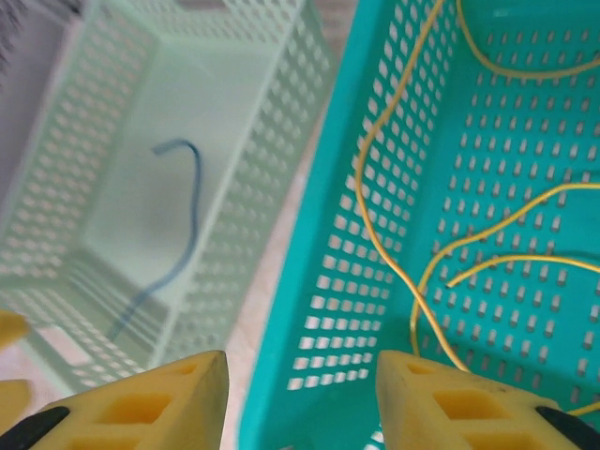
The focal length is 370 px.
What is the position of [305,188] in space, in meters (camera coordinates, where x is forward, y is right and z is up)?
(0.181, 0.002, 0.020)

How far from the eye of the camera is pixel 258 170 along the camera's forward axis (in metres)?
0.257

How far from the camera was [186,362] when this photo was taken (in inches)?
3.31

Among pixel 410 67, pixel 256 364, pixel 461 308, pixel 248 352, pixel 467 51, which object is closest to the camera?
pixel 256 364

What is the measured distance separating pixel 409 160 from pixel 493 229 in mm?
67

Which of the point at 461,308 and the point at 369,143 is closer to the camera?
the point at 369,143

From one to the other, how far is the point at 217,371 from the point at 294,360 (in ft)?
0.332

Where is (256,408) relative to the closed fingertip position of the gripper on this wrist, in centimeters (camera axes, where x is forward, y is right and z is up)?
(7.8, -2.1, -4.8)

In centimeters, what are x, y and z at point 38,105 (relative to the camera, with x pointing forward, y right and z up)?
(57.3, -41.1, 19.4)

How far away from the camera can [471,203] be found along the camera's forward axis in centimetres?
23.9

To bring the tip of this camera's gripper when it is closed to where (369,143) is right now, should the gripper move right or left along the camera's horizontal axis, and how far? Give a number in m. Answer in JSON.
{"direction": "right", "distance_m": 0.035}

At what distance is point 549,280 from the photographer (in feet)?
0.695

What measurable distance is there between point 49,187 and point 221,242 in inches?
9.71

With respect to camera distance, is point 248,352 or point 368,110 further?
point 248,352

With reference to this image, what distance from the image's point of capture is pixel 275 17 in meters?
0.283

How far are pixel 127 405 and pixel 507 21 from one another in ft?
0.989

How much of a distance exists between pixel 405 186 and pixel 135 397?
0.198 m

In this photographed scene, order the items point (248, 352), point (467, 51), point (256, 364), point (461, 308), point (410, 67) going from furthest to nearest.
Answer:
point (248, 352)
point (467, 51)
point (461, 308)
point (410, 67)
point (256, 364)

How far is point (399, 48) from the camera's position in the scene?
0.654 feet

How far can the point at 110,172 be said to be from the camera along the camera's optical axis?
0.419 m

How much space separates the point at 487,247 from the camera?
0.753 ft

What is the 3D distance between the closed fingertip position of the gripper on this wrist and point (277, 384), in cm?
8.8

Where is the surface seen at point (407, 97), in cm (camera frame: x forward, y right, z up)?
(21.5, 6.3, 7.7)

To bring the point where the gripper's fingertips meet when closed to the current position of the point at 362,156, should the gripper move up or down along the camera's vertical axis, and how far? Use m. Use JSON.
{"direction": "up", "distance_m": 0.072}

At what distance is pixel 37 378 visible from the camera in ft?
1.373

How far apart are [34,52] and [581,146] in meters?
0.700

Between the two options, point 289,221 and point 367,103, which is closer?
point 367,103
